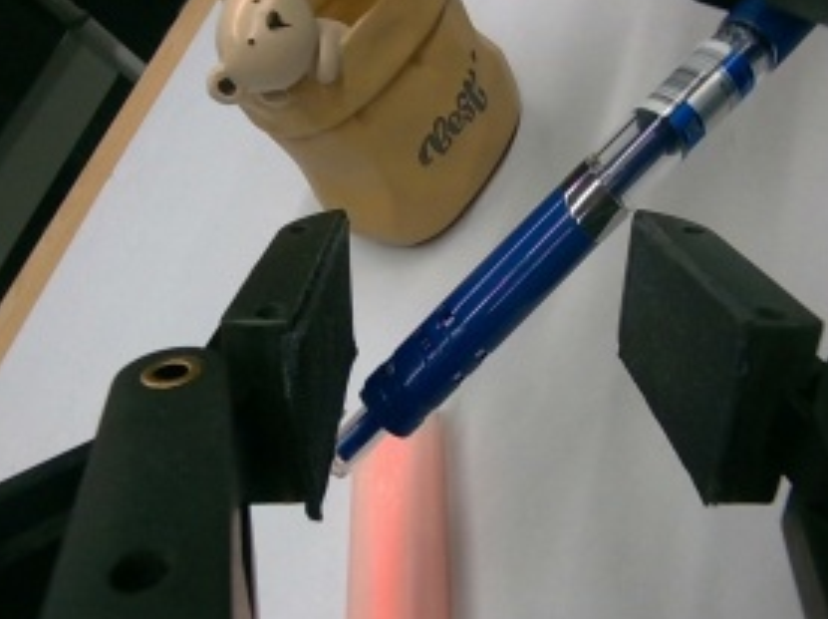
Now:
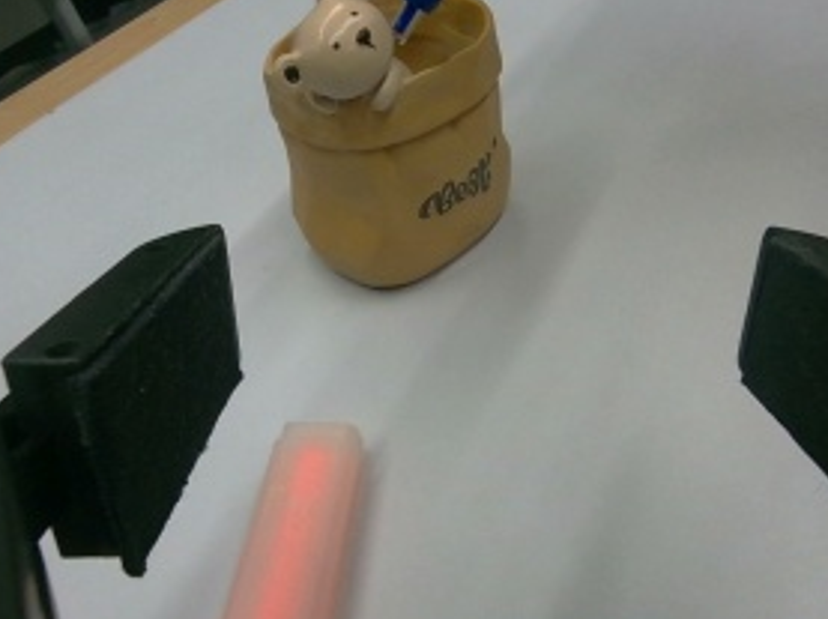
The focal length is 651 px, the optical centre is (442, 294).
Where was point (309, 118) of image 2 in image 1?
[274, 115]
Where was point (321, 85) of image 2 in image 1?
[259, 84]
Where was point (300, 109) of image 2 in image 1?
[263, 110]
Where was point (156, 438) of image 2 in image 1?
on the gripper
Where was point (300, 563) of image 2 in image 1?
[401, 539]
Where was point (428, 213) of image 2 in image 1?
[430, 157]
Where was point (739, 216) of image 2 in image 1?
hidden
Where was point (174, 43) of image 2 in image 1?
[187, 64]
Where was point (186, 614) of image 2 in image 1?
[329, 600]
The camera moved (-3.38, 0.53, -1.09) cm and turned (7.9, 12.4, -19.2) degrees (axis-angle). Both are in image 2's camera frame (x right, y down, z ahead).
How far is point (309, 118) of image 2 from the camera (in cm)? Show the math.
Match in image 1: (274, 115)
Lens distortion: small
Corrected for the turn = (274, 115) rotated by (-7.9, -12.4, 19.2) degrees = (182, 128)
Parallax in x = 182 - 309 = -127 px
Pixels from centre = 182 - 442 = -260 px
Depth = (focal length × move right - pixels from centre × move ahead) / parallax = (651 × (-3.38) - (-260) × (-1.09)) / (-127) = (-2200.38 - 283.4) / (-127) = -2483.78 / (-127) = 19.6 cm
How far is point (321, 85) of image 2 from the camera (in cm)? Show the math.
Match in image 1: (259, 84)
Lens distortion: small
Corrected for the turn = (259, 84) rotated by (-7.9, -12.4, 19.2) degrees = (179, 93)
Parallax in x = 179 - 321 = -142 px
Pixels from centre = 179 - 442 = -263 px
Depth = (focal length × move right - pixels from centre × move ahead) / parallax = (651 × (-3.38) - (-263) × (-1.09)) / (-142) = (-2200.38 - 286.67) / (-142) = -2487.05 / (-142) = 17.5 cm
